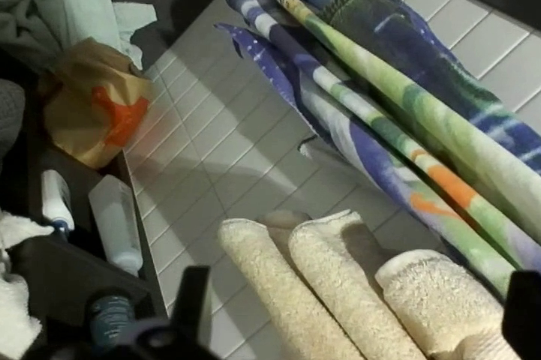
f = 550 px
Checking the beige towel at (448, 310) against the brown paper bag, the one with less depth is the beige towel.
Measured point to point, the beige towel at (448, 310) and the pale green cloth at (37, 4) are 41.3 in apart.
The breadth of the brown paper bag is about 7.7 in.
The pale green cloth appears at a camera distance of 43.5 in.
